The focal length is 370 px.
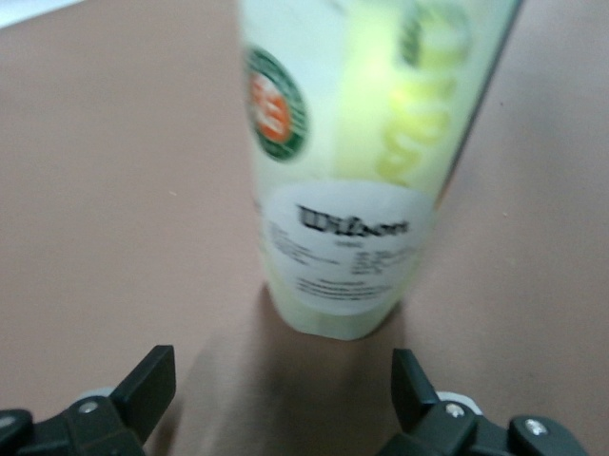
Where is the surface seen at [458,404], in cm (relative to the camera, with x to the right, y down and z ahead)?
(4.4, 5.0, 10.6)

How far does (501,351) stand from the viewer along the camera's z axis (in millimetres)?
176

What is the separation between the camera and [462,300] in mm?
195

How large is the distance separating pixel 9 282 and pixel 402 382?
0.202 meters

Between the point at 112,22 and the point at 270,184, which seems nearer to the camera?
the point at 270,184

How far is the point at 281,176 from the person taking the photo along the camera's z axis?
0.107 meters

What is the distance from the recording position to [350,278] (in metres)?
0.132

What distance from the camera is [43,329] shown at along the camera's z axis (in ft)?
0.576

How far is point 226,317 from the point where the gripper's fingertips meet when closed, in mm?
41

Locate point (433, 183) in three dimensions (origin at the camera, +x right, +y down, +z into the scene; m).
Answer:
(0.037, -0.014, 0.109)

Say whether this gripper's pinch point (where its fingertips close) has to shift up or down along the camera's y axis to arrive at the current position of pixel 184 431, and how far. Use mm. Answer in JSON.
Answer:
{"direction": "down", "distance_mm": 19}

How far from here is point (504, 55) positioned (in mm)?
420

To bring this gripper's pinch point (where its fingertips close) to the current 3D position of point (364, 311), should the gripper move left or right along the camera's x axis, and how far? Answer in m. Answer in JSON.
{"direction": "right", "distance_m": 0.034}

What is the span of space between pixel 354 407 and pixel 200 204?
15.1cm

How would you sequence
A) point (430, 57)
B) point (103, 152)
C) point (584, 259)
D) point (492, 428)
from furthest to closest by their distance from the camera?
point (103, 152), point (584, 259), point (492, 428), point (430, 57)

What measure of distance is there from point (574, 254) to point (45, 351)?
0.289m

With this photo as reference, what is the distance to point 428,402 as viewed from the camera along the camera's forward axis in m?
0.114

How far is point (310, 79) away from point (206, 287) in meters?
0.140

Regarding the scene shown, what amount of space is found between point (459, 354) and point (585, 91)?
1.136 ft

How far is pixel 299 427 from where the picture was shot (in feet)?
0.496

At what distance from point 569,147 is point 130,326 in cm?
34.3

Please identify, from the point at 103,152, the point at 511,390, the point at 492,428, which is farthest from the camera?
the point at 103,152

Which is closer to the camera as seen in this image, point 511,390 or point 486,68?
point 486,68

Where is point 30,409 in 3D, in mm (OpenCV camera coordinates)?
(-114, 73, 151)

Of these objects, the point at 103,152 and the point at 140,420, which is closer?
the point at 140,420

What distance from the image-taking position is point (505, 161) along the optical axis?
282 mm

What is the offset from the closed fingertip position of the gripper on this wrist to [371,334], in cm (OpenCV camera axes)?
(4.2, -1.2, 1.6)
